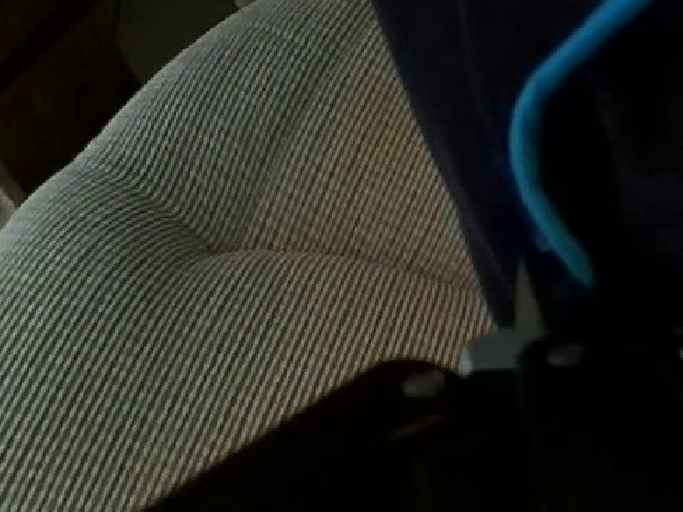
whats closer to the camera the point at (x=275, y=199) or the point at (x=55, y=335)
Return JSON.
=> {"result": "point at (x=55, y=335)"}
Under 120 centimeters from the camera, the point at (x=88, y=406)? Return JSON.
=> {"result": true}
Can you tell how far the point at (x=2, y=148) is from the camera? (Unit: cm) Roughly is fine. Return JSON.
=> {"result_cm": 87}
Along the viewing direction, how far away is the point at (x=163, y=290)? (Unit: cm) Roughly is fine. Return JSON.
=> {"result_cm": 52}
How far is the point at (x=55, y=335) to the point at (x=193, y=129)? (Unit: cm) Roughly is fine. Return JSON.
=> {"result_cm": 14}
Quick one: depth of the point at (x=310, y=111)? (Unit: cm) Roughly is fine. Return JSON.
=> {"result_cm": 58}
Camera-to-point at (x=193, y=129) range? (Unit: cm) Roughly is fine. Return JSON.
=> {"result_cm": 57}
